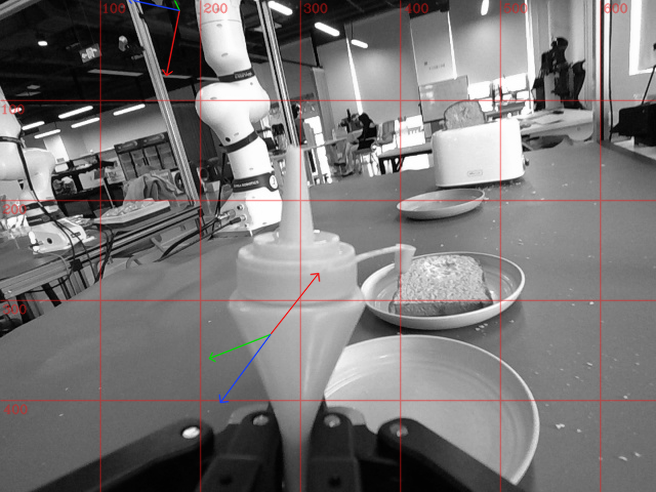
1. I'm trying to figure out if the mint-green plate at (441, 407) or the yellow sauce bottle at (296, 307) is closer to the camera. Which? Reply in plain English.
Closer: the yellow sauce bottle
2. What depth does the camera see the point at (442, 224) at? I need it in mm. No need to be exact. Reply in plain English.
I'd say 816 millimetres.
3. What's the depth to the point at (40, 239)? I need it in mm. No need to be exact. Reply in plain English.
Maybe 1482 millimetres.
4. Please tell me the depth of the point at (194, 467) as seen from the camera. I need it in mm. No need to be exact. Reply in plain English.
The depth is 106 millimetres.
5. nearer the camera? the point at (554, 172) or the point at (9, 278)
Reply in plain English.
The point at (554, 172) is nearer the lens.
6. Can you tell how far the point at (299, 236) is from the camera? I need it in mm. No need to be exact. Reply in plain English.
That's 118 millimetres.
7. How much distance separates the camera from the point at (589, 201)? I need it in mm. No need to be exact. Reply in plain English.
About 765 millimetres from the camera.
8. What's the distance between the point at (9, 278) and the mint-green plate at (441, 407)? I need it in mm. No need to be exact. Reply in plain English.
My estimate is 1459 millimetres.
